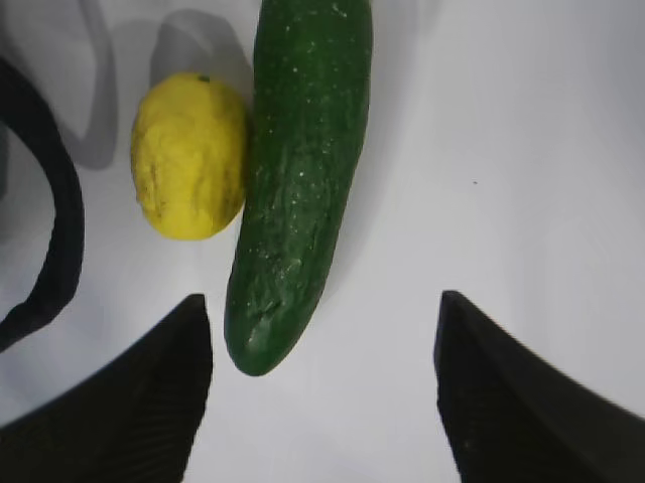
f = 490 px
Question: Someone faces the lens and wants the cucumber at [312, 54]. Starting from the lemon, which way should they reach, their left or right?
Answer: Left.

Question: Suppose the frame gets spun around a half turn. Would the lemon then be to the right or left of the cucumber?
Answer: Right.

